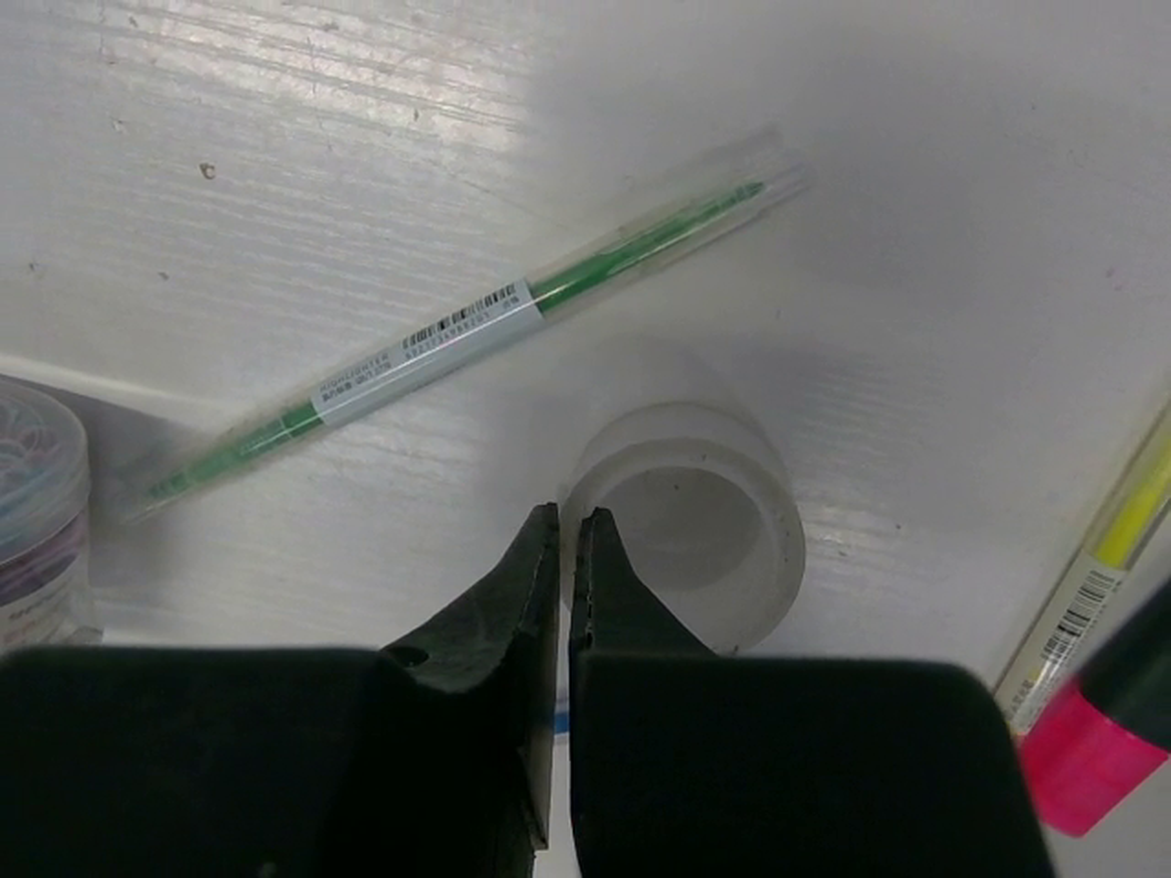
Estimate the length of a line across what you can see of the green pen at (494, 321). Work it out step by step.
Actual size ≈ 15.5 cm
Endpoints: (130, 503), (805, 166)
Size in pixels = sqrt((805 - 130)^2 + (503 - 166)^2) = 754 px
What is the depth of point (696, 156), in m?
0.13
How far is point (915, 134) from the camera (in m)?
0.13
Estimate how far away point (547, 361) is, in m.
0.14
